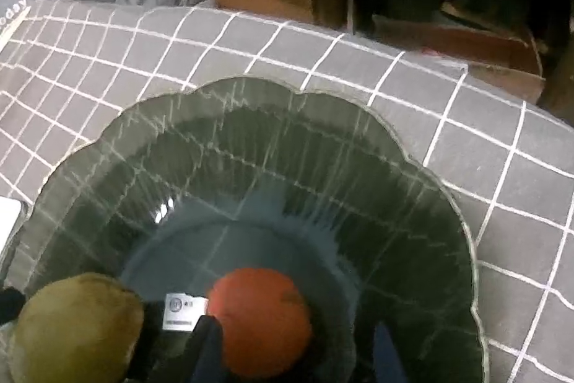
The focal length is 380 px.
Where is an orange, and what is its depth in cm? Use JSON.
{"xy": [262, 313], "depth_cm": 15.2}
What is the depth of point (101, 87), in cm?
26.5
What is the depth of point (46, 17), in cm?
30.5
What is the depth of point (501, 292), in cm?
15.3
